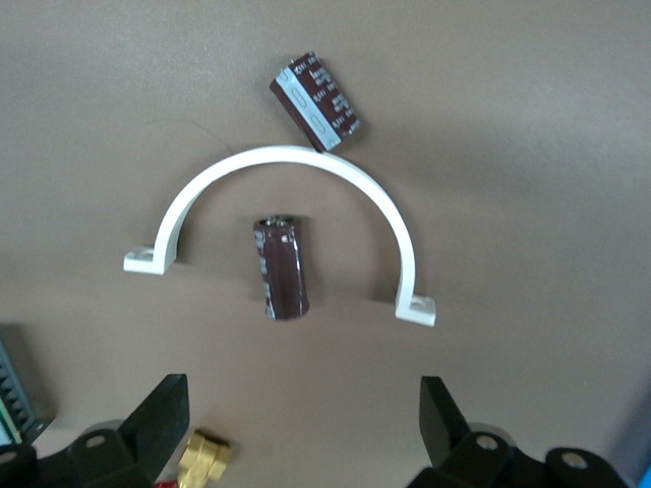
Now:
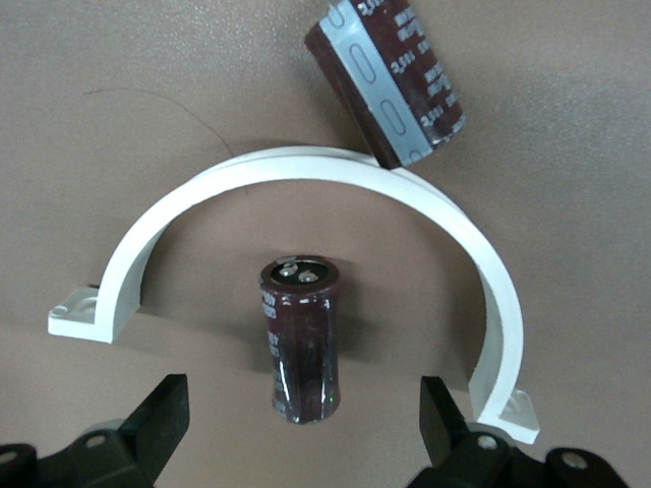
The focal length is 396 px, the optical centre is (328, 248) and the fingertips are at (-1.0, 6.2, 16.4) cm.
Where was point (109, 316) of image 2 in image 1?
[162, 256]
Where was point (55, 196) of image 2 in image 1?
[124, 188]
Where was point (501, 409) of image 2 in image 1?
[408, 301]
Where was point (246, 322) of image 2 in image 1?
[247, 265]
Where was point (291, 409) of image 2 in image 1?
[276, 310]
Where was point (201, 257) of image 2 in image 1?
[216, 221]
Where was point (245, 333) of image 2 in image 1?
[246, 273]
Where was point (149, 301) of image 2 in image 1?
[182, 254]
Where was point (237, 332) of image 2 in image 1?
[241, 272]
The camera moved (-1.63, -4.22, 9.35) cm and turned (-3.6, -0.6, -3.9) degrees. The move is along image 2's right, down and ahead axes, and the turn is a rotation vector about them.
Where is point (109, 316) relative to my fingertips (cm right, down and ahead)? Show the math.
In image 1: (162, 256)
Lens distortion: small
With the camera's turn undone = (162, 256) rotated by (3.6, 0.6, 3.9) degrees = (167, 220)
Parallax in y = 220 - 316 = -96 px
Pixels from centre = 220 - 248 = -28 px
Depth = (focal length * move down - pixels from centre * move ahead) / parallax = (396 * (-4.22) - (-28) * 9.35) / (-96) = (-1671.12 - (-261.8)) / (-96) = -1409.32 / (-96) = 14.7 cm
Right of the camera = (x - centre x) * depth / focal length = (109 - 328) * 14.7 / 396 = -8.1 cm
Down from the camera = (y - centre y) * depth / focal length = (316 - 248) * 14.7 / 396 = 2.5 cm
From the fingertips = (right, down, depth) - fingertips = (-8.1, 2.5, 14.7) - (-1.0, 6.2, 16.4) = (-7.1, -3.7, -1.7) cm
Between the fingers? no
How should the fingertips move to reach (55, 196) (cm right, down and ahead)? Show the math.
In image 1: (124, 188)
Lens distortion: small
With the camera's turn undone = (124, 188) rotated by (3.6, 0.6, 3.9) degrees = (132, 149)
Parallax in x = 132 - 55 = 77 px
Pixels from centre = 132 - 328 = -196 px
Depth = (focal length * move right - pixels from centre * move ahead) / parallax = (396 * (-1.63) - (-196) * 9.35) / 77 = (-645.48 - (-1832.6)) / 77 = 1187.12 / 77 = 15.4 cm
Right of the camera ≈ -10.8 cm
Down from the camera ≈ -2.0 cm
From the fingertips = (right, down, depth) - fingertips = (-10.8, -2.0, 15.4) - (-1.0, 6.2, 16.4) = (-9.8, -8.2, -1.0) cm
Between the fingers? no
